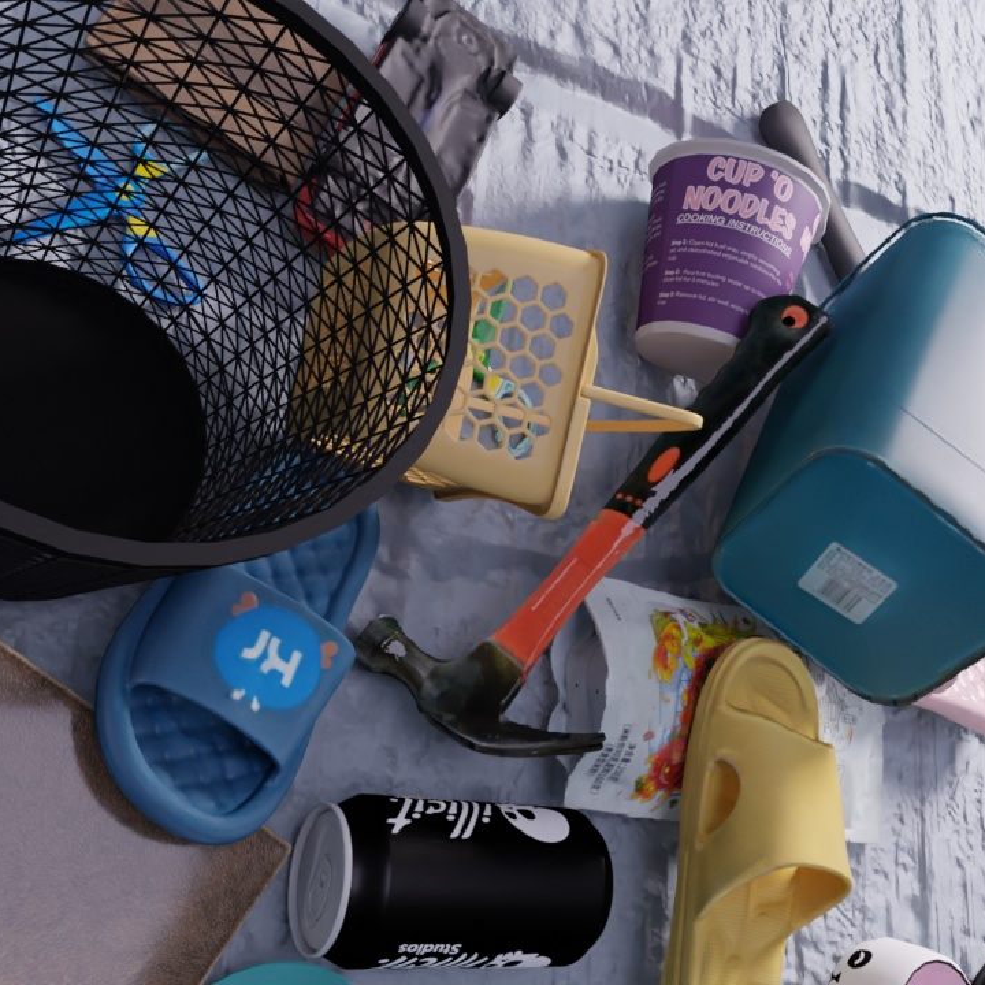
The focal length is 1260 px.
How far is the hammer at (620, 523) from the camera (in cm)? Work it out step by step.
Edges: (379, 674), (823, 309)
Physical size across the view ~ 32.0 cm
Size in the image = sqrt((823 - 379)**2 + (674 - 309)**2) = 575 px
Depth = focal length * physical size / size in the image = 1260 * 32.0 / 575 = 70.1 cm
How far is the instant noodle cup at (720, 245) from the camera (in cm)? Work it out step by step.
Edges: (707, 139), (707, 382)
Physical size across the view ~ 15.8 cm
Size in the image = 382 - 139 = 243 px
Depth = focal length * physical size / size in the image = 1260 * 15.8 / 243 = 81.9 cm
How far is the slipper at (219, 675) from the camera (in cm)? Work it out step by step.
Edges: (366, 509), (199, 844)
Physical size across the view ~ 17.7 cm
Size in the image = sqrt((366 - 199)**2 + (844 - 509)**2) = 374 px
Depth = focal length * physical size / size in the image = 1260 * 17.7 / 374 = 59.6 cm
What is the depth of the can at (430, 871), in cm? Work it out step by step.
Edges: (288, 881), (612, 881)
Physical size across the view ~ 16.1 cm
Size in the image = 612 - 288 = 324 px
Depth = focal length * physical size / size in the image = 1260 * 16.1 / 324 = 62.6 cm
